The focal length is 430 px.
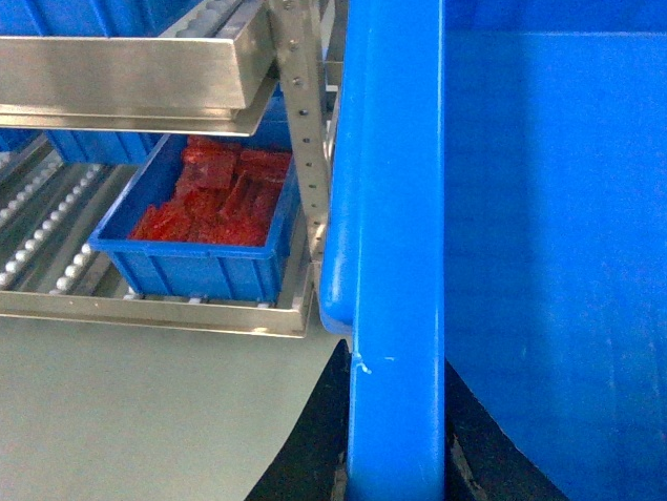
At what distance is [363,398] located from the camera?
0.07 meters

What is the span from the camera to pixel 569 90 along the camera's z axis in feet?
0.83

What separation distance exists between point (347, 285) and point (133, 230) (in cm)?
95.7

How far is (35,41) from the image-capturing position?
0.44 meters

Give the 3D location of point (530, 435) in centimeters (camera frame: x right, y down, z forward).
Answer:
(9.9, 9.3, 20.6)

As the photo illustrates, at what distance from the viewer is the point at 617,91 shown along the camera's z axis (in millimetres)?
254

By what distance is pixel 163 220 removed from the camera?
951 mm

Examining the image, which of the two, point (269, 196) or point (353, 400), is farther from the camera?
point (269, 196)

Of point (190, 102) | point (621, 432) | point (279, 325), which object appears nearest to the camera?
point (621, 432)

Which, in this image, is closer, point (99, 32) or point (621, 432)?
point (621, 432)

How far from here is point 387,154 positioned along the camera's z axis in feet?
0.25

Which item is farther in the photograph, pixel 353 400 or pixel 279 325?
pixel 279 325

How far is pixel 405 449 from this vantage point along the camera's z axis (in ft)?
0.21

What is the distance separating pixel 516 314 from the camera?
0.23 metres

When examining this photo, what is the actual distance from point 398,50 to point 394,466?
0.07m

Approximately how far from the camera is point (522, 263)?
0.23m

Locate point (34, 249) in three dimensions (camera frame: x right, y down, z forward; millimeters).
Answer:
(-744, -2, 1065)

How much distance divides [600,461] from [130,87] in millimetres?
513

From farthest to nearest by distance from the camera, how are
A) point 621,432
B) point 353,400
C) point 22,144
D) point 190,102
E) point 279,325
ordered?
point 22,144 → point 279,325 → point 190,102 → point 621,432 → point 353,400

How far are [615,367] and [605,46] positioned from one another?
194 millimetres

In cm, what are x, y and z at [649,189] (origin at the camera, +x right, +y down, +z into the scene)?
(18.1, -3.5, 23.8)

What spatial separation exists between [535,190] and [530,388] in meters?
0.11

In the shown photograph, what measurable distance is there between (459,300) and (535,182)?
8.5 cm
